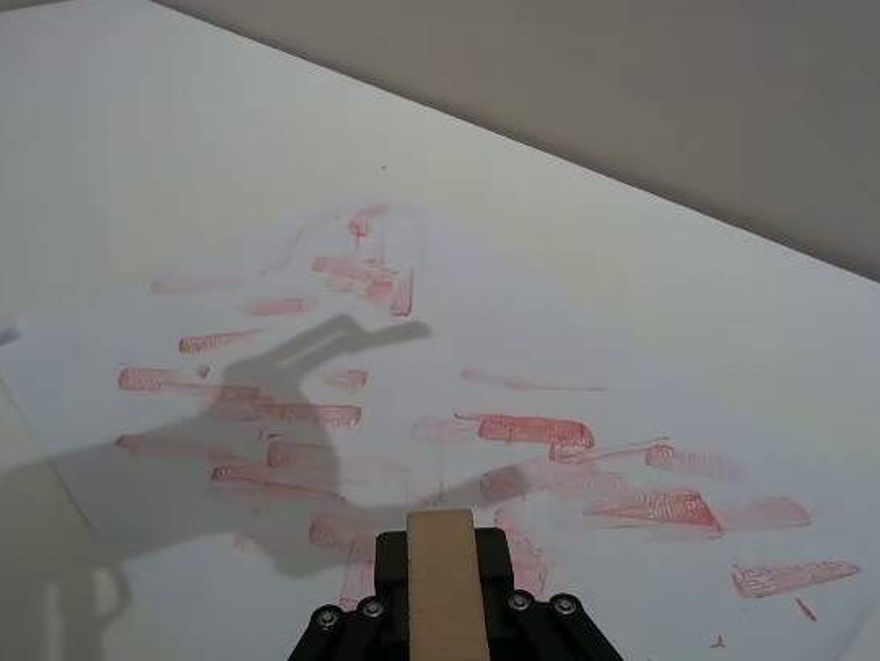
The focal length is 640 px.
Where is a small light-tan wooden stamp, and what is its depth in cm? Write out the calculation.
Position in the image: (449, 652)
Edges: (409, 598), (481, 594)
Apparent span = √((481 - 409)² + (598 - 594)²) = 72 px
Real span ≈ 1.6 cm
Distance = focal length · real span / apparent span = 640 · 1.6 / 72 = 14.2 cm
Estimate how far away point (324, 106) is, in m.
0.41
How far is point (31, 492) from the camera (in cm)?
21.2
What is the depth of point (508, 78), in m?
0.41
